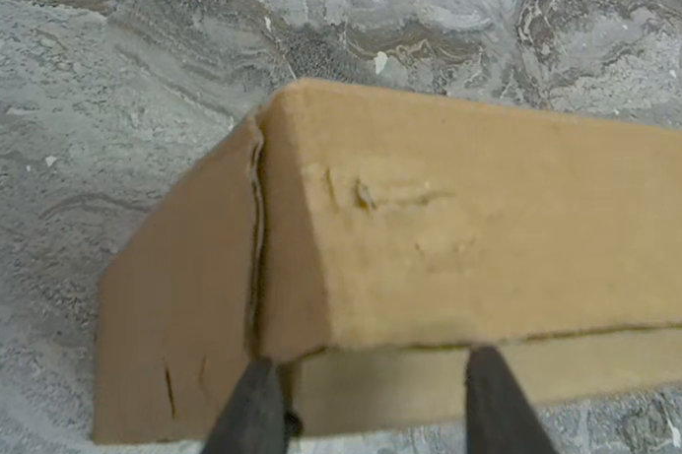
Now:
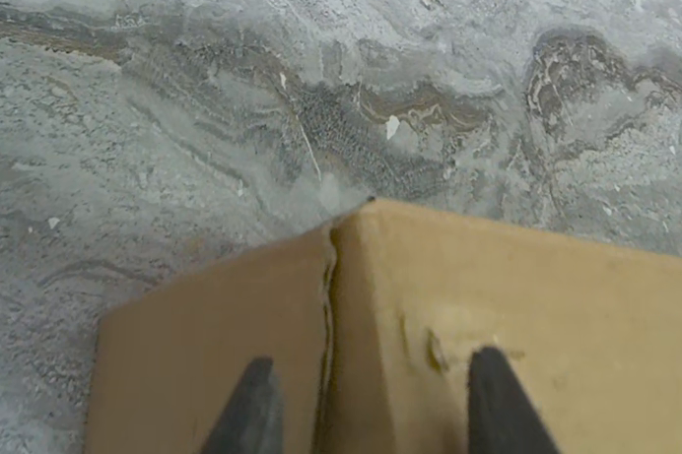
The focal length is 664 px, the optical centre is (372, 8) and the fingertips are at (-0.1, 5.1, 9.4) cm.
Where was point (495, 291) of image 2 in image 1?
[426, 148]
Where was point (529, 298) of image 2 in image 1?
[463, 153]
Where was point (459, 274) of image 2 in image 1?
[388, 134]
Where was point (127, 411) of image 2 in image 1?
[121, 310]
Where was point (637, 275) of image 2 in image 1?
[580, 135]
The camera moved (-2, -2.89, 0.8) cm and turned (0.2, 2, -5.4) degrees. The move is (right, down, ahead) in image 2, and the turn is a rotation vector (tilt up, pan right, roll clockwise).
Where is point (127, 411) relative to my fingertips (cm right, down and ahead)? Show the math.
Match in image 1: (121, 310)
Lens distortion: small
With the camera's turn undone = (121, 310) rotated by (-0.2, -2, 5.4) degrees = (66, 291)
Shift in y = 291 - 411 = -120 px
Pixels from centre = 291 - 8 = 283 px
Depth = (focal length · move down - pixels from centre · move ahead) / shift = (664 · (-2.89) - 283 · 0.8) / (-120) = (-1918.96 - 226.4) / (-120) = -2145.36 / (-120) = 17.9 cm
Right of the camera ≈ -6.6 cm
Down from the camera ≈ 10.1 cm
From the fingertips = (right, down, depth) - fingertips = (-6.6, 10.1, 17.9) - (-0.1, 5.1, 9.4) = (-6.5, 5.0, 8.5) cm
Between the fingers? no
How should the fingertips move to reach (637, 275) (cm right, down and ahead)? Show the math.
Match in image 1: (580, 135)
Lens distortion: small, but non-square pixels can throw off triangulation
Depth ≈ 14.3 cm
Right of the camera ≈ 5.7 cm
Down from the camera ≈ 5.4 cm
From the fingertips = (right, down, depth) - fingertips = (5.7, 5.4, 14.3) - (-0.1, 5.1, 9.4) = (5.8, 0.3, 4.9) cm
Between the fingers? no
